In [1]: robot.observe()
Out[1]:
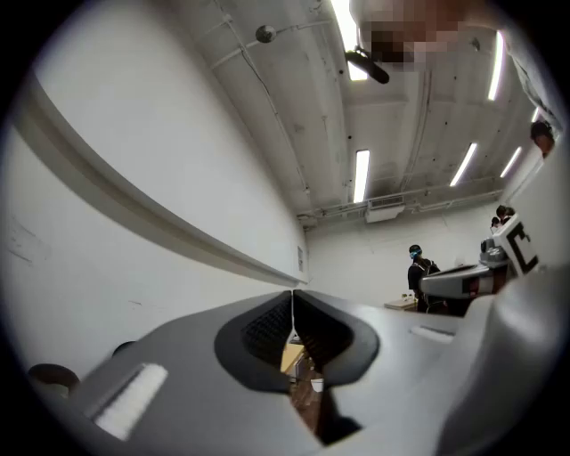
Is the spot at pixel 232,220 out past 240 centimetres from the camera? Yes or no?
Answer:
no
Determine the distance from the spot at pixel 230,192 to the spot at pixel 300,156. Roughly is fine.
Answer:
166 centimetres
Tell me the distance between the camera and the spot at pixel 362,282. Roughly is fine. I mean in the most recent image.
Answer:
298 centimetres
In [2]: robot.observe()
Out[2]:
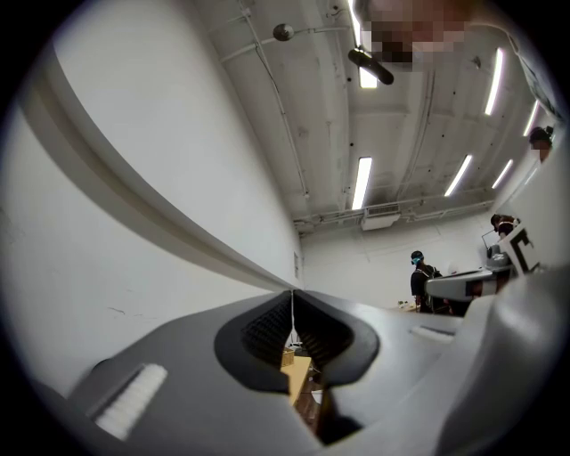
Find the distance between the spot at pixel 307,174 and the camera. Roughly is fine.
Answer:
251 centimetres
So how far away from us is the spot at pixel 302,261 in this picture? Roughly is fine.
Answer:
369 centimetres
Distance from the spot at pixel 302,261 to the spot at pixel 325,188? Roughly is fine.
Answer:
207 centimetres
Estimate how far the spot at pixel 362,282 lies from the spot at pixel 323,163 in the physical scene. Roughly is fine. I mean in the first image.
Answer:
294 centimetres
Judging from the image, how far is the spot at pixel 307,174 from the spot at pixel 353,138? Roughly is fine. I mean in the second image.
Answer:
109 centimetres
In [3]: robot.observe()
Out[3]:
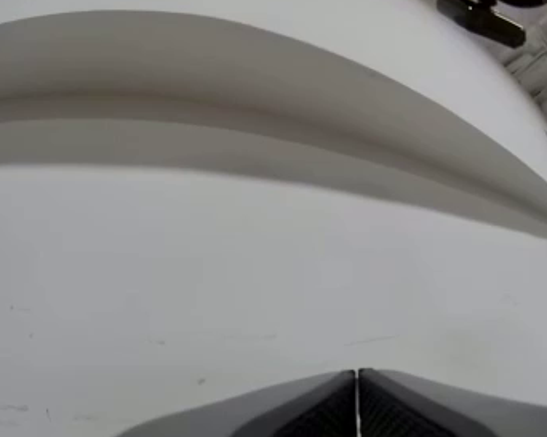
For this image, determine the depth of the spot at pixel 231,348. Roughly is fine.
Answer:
30 centimetres
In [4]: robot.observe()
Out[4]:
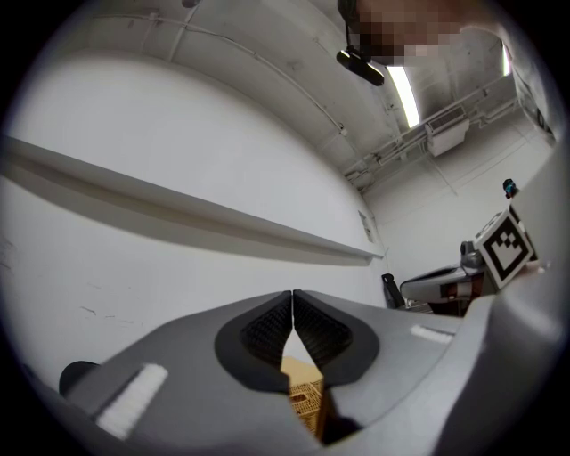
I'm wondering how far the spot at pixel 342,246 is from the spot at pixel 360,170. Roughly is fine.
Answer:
198 centimetres
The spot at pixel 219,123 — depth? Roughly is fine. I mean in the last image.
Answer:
72 centimetres
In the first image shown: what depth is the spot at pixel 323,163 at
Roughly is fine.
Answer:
237 centimetres
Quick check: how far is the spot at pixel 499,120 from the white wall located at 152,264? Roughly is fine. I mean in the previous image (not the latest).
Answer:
100 centimetres
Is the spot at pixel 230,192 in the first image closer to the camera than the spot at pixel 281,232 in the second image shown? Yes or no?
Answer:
yes
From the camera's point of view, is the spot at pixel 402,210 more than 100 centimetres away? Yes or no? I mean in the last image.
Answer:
yes
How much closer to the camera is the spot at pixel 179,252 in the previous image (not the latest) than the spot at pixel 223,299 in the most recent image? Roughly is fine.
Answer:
18 centimetres
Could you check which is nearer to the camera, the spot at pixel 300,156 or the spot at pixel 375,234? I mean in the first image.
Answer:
the spot at pixel 300,156
